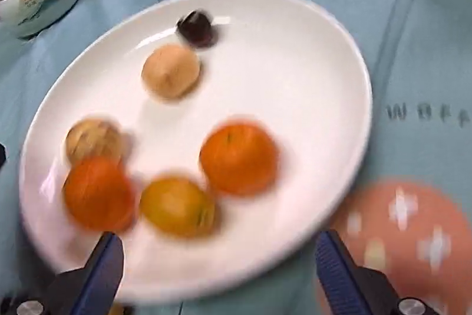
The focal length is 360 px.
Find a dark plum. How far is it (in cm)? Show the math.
Position in the image: (197, 28)
Opposite edges: (184, 16), (214, 43)
Size in the image = sqrt((214 - 184)^2 + (43 - 16)^2) = 40 px
Real size ≈ 3.3 cm
Depth = focal length * real size / size in the image = 360 * 3.3 / 40 = 29.7 cm
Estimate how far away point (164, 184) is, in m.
0.19
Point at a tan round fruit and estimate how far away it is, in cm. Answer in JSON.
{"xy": [171, 71], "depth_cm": 25.6}
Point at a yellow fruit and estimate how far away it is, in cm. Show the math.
Position in the image: (177, 206)
Opposite edges: (147, 185), (214, 233)
Size in the image = sqrt((214 - 147)^2 + (233 - 185)^2) = 82 px
Real size ≈ 4.3 cm
Depth = focal length * real size / size in the image = 360 * 4.3 / 82 = 18.9 cm
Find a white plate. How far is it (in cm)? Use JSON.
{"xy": [321, 66], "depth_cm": 23.5}
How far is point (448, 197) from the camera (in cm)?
17.2
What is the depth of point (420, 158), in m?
0.19
